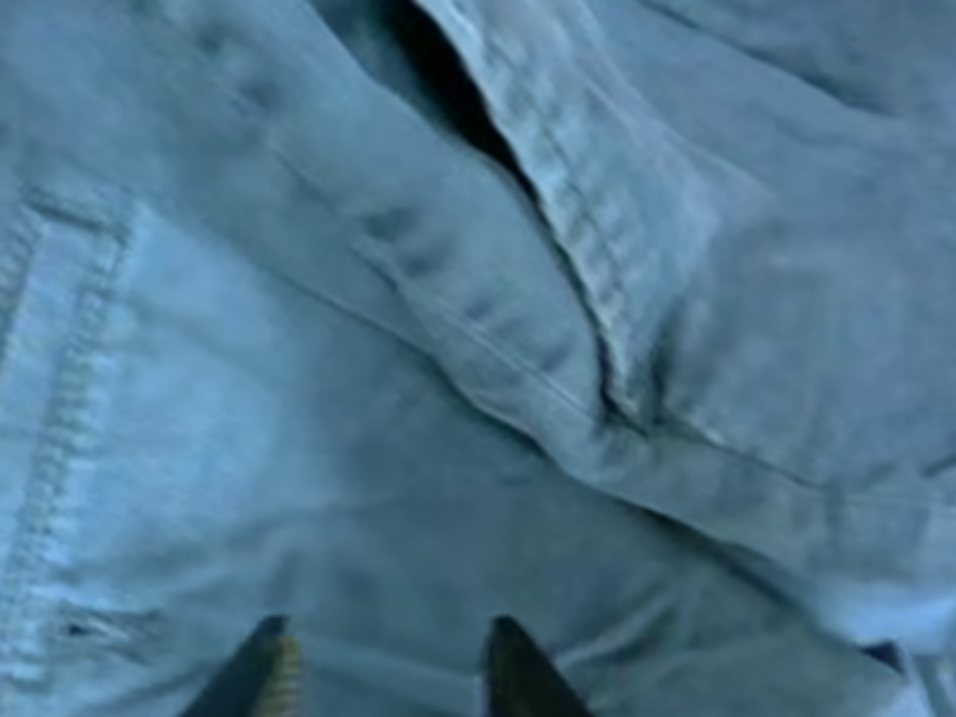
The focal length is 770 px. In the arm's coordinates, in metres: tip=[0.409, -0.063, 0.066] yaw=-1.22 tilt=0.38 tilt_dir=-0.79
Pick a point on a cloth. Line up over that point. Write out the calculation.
Cloth: at (404, 295)
Where the gripper would land: (294, 483)
Gap right in the picture ≈ 0.022 m
Gap up in the picture ≈ 0.034 m
Picture right, in the arm's axes = (cos(yaw), sin(yaw)) = (cos(-1.22), sin(-1.22)) = (0.344, -0.939)
Picture up, in the arm's axes = (-sin(yaw), cos(yaw)) = (0.939, 0.344)
Move = gap right · picture right + gap up · picture up = 0.022 · (0.344, -0.939) + 0.034 · (0.939, 0.344) = (0.039, -0.009) m
Target = tip + move = (0.409, -0.063) + (0.039, -0.009) = (0.448, -0.072) m
Length of the move = √(0.039² + (-0.009)²) = 0.040 m
Lined up to begin with (within 0.02 m)? 0.040 ≥ 0.02, so no
